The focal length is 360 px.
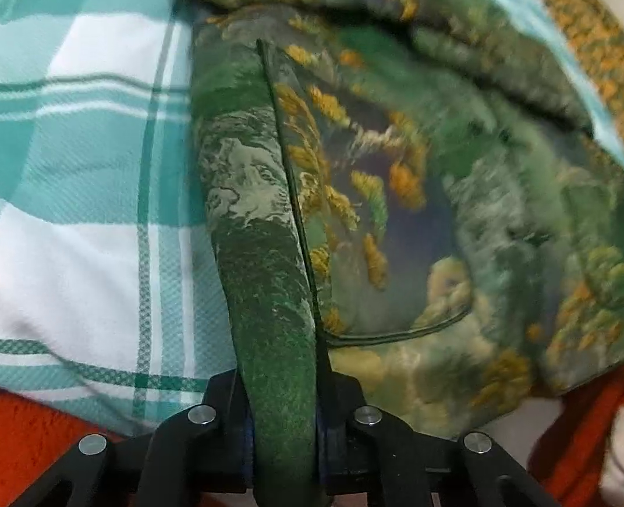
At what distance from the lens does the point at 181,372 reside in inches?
4.45

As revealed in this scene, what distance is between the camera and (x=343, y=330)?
0.134 metres

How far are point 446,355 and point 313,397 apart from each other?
3.66 inches

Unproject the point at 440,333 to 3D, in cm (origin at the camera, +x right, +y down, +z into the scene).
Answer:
(6.0, 3.7, 15.6)

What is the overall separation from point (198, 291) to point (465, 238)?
14.5cm

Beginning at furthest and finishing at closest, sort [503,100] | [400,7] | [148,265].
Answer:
1. [503,100]
2. [400,7]
3. [148,265]

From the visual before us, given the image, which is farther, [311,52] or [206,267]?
[311,52]

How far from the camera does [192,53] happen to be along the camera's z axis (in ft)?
0.562

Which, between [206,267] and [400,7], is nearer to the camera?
[206,267]

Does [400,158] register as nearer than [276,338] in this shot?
No

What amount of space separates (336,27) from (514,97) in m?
0.191

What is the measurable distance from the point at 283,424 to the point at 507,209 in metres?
0.200

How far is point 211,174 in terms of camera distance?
0.388 feet

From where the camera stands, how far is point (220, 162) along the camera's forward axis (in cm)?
11.9

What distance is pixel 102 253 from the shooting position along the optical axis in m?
0.120

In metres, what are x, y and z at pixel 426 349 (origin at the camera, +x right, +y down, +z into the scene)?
(0.051, 0.042, 0.150)

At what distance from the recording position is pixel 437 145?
21.3 cm

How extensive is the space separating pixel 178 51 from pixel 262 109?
9.4 cm

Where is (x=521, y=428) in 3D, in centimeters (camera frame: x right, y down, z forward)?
(13.3, 10.8, 17.8)

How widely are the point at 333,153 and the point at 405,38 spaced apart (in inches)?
6.10

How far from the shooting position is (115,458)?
0.061 m

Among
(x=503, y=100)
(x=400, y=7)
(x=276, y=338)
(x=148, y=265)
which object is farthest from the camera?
(x=503, y=100)

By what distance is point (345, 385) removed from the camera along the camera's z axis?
88mm
